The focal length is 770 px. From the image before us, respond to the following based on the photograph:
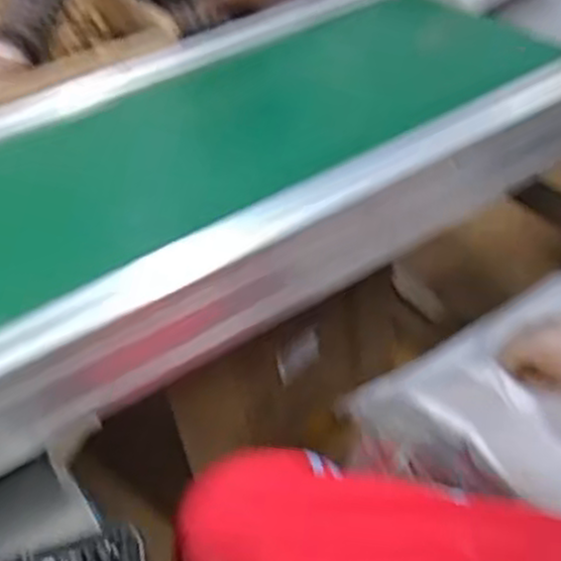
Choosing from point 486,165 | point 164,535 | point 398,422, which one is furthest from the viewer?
point 164,535

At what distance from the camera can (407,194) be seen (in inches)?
24.52

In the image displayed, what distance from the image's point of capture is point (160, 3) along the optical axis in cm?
112.4

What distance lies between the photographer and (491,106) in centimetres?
65.6

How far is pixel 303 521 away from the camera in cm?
49.7

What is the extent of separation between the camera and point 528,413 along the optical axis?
670 millimetres

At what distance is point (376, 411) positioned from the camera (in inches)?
31.06

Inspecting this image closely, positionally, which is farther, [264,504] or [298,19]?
[298,19]

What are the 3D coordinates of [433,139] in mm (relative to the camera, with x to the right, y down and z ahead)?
(127, -117, 630)

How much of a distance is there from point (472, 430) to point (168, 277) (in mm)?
315

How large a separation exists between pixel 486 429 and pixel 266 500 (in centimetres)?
25.2

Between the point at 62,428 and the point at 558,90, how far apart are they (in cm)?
49.4

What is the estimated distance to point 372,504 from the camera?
1.673 ft

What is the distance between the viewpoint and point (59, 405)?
1.765 ft

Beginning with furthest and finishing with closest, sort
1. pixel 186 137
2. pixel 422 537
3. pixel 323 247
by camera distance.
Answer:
pixel 186 137 > pixel 323 247 > pixel 422 537

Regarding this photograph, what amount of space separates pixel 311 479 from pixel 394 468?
250mm

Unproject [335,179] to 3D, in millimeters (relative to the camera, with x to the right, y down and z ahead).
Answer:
(43, -78, 597)

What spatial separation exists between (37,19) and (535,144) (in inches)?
33.43

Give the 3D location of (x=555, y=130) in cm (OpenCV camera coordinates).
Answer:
(25.0, -13.6, 68.1)

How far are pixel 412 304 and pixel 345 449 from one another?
0.29m

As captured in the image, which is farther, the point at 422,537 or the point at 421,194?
the point at 421,194

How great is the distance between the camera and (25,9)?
3.925 feet

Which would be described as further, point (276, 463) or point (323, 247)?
point (323, 247)
